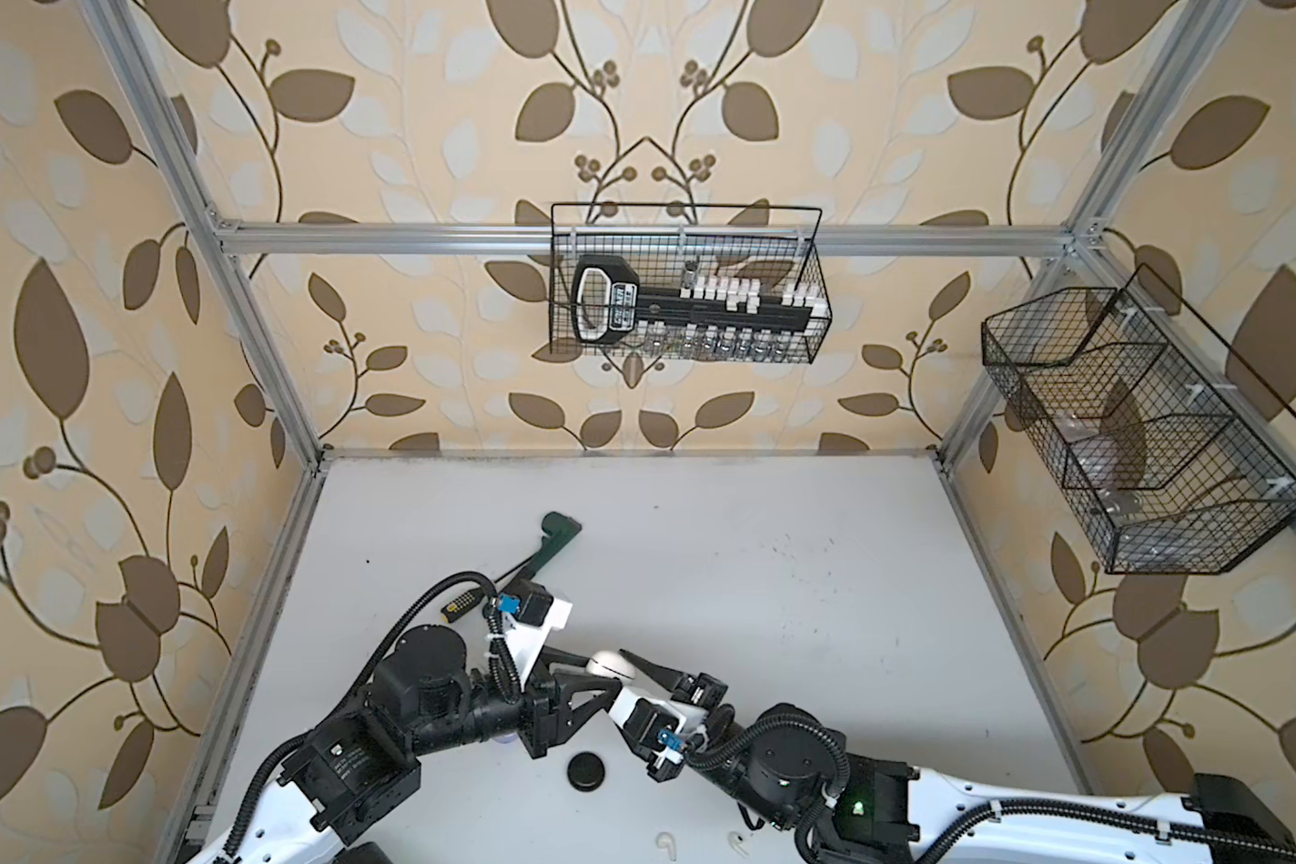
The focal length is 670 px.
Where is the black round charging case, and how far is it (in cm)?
(592, 777), 85.2 cm
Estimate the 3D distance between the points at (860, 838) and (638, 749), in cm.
18.8
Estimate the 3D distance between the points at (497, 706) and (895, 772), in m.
0.331
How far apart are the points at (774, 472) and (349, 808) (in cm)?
96.0
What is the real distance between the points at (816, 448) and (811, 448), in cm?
1.3
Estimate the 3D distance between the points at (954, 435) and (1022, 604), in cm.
31.7
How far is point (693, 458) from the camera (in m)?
1.225
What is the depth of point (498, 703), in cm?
58.3
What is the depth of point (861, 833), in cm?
52.3
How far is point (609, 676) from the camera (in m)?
0.635
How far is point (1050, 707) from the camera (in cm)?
96.7
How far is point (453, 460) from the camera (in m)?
1.230
